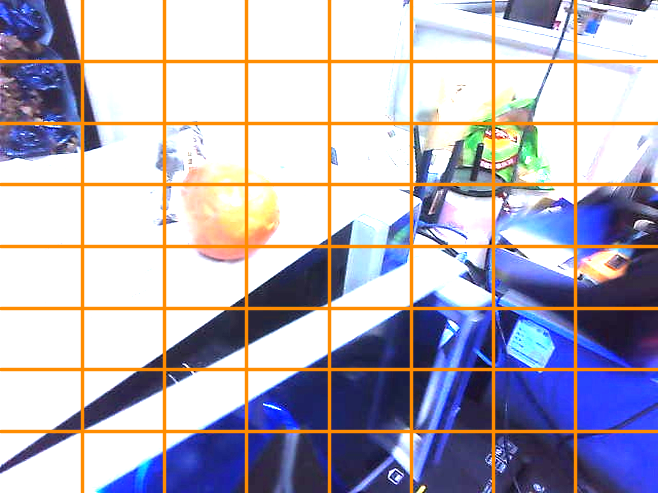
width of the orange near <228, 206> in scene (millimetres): 74
